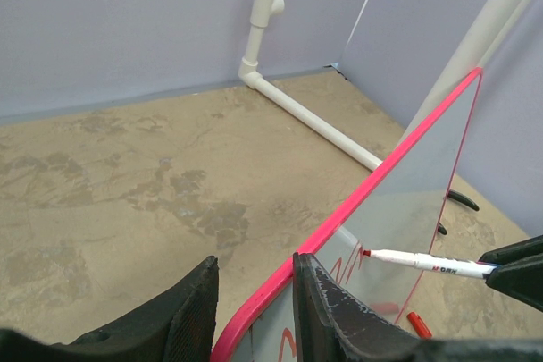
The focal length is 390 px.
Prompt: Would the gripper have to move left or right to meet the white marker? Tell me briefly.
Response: Going by the photo, right.

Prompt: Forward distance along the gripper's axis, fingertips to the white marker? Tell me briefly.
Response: Approx. 41mm.

